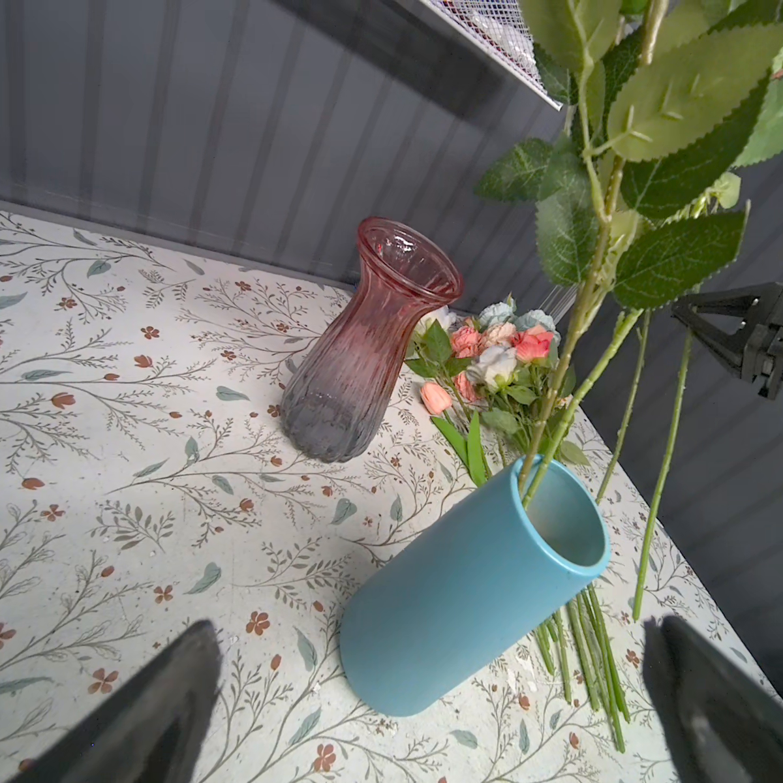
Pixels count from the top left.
Operator: Reading the picture as a north-up map, is the blue vase at pixel column 493, row 566 further south than the pink rose at pixel column 436, row 400?
Robot: Yes.
Operator: In a depth image where larger numbers mean farther from the camera, which would have the larger value, the pink rose at pixel column 436, row 400 or the blue vase at pixel column 493, row 566?
Robot: The pink rose.
